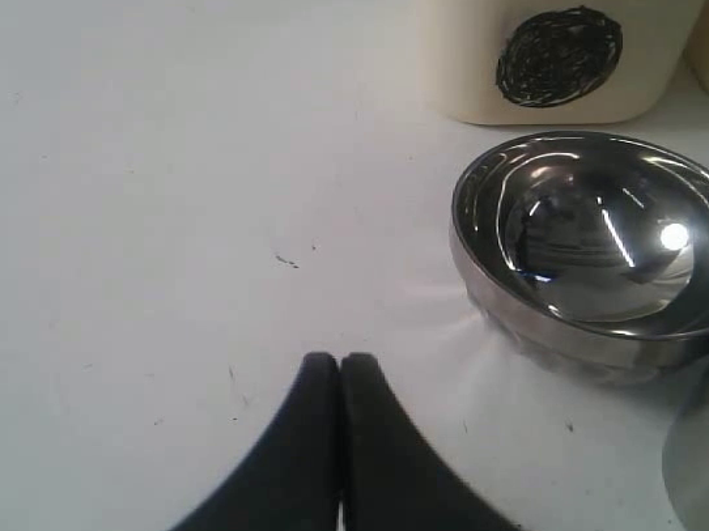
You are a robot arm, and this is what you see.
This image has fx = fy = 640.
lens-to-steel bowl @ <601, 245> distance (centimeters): 26.3
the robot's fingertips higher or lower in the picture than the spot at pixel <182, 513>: higher
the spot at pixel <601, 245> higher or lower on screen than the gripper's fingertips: higher
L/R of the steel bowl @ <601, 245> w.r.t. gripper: right
